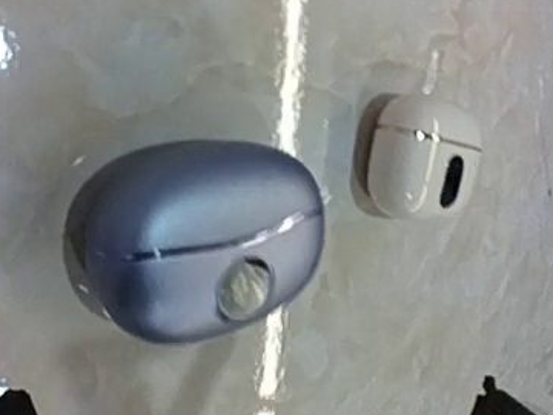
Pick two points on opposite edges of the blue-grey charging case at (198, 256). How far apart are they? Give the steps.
Physical size ≈ 4.6 cm
Edge pixels: (198, 142), (198, 340)
Size in pixels = 340 - 142 = 198 px
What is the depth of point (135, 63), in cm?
12.7
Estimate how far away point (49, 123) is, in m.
0.116
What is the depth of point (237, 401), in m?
0.161
